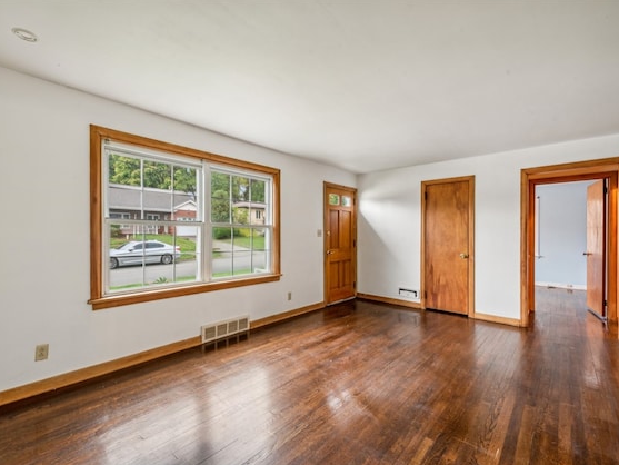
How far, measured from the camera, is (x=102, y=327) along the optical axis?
253 cm

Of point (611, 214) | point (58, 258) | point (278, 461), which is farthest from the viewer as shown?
point (611, 214)

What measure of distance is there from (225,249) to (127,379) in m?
1.67

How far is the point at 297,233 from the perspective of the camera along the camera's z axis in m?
4.59

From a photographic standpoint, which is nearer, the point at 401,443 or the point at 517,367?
the point at 401,443

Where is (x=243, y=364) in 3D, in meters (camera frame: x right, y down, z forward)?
(-0.62, 1.24, 2.80)

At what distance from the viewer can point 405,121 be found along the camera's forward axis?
3.20 m

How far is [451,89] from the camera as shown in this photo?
2.51 m

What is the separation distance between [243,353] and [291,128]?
245 centimetres

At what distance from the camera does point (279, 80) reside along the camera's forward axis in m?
2.30

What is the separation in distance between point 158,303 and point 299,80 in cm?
242

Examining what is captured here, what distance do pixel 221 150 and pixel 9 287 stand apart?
90.7 inches

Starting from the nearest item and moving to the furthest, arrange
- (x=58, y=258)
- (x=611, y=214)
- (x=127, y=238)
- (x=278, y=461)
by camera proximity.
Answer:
(x=278, y=461), (x=58, y=258), (x=127, y=238), (x=611, y=214)

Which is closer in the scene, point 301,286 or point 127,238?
point 127,238

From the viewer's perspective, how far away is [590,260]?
16.8 feet

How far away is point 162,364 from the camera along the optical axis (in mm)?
2745

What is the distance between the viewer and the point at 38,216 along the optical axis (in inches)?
86.5

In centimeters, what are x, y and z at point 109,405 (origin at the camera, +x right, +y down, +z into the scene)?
(-143, 124, 206)

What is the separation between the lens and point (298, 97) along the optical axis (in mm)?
2585

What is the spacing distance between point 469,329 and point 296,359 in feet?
7.93

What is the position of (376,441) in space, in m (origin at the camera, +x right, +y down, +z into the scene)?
(0.39, 1.24, 1.82)

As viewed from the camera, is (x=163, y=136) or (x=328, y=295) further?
(x=328, y=295)

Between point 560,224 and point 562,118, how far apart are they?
4951mm
